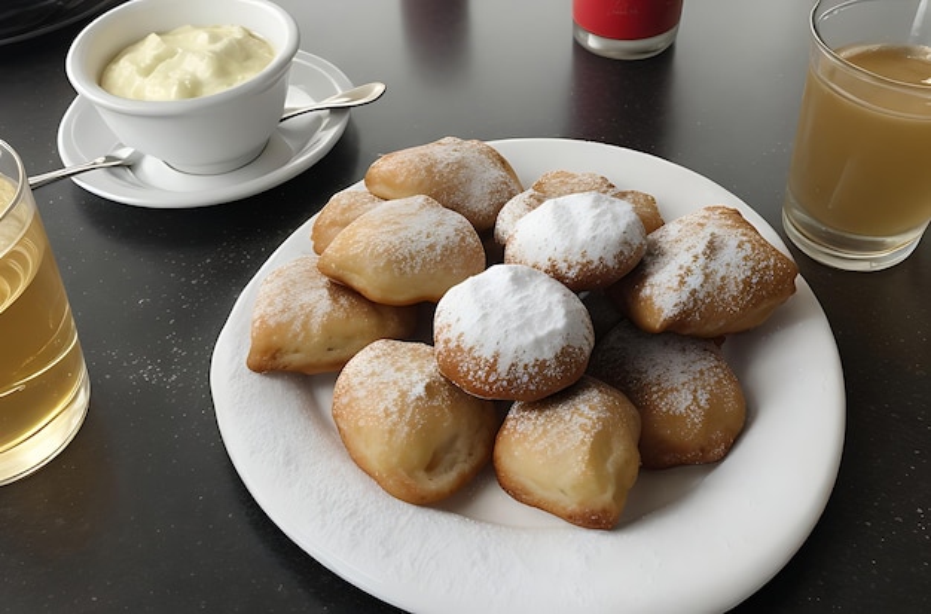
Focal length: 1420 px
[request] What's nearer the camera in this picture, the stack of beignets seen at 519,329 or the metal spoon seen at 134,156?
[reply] That's the stack of beignets.
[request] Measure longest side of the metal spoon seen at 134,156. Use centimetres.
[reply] Roughly 17.2cm at its longest.
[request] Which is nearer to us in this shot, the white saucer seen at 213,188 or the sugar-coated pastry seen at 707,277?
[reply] That's the sugar-coated pastry.
